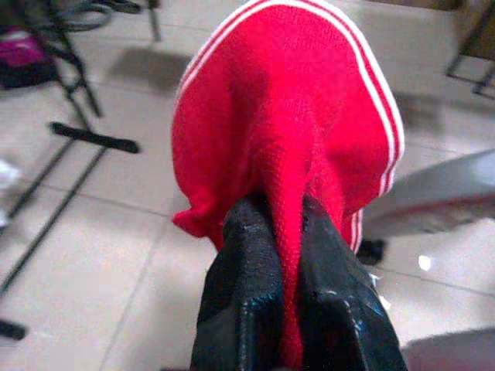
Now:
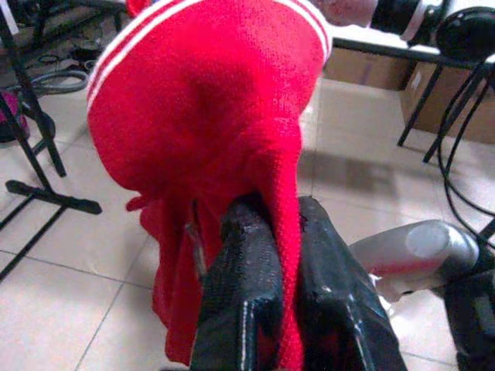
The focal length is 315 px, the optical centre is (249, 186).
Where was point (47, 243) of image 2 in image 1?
[94, 181]
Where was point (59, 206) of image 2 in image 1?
[100, 146]
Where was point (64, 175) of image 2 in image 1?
[101, 115]
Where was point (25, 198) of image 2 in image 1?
[68, 139]
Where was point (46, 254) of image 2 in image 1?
[95, 191]
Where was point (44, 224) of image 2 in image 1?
[89, 163]
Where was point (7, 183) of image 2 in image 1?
[50, 125]
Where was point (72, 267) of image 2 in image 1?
[119, 203]
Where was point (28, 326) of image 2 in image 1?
[88, 254]
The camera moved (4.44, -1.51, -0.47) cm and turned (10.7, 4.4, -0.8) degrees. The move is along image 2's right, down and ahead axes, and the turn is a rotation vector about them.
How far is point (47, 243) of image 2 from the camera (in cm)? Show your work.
Match in image 1: (94, 181)
Lens distortion: small
Corrected for the turn = (94, 181) rotated by (-10.7, -4.4, 0.8) degrees = (60, 239)
Disparity in x = 60 − 47 = 13 px
Pixels from centre = 60 − 249 = -189 px
Depth = (focal length × move right − pixels from centre × move ahead) ÷ disparity = (315 × 4.44 − (-189) × (-0.47)) ÷ 13 = (1398.6 − 88.83) ÷ 13 = 1309.77 ÷ 13 = 100.8 cm
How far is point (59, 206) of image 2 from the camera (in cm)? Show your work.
Match in image 1: (100, 146)
Lens distortion: small
Corrected for the turn = (100, 146) rotated by (-10.7, -4.4, 0.8) degrees = (71, 202)
Disparity in x = 71 − 59 = 12 px
Pixels from centre = 71 − 249 = -178 px
Depth = (focal length × move right − pixels from centre × move ahead) ÷ disparity = (315 × 4.44 − (-178) × (-0.47)) ÷ 12 = (1398.6 − 83.66) ÷ 12 = 1314.94 ÷ 12 = 109.6 cm
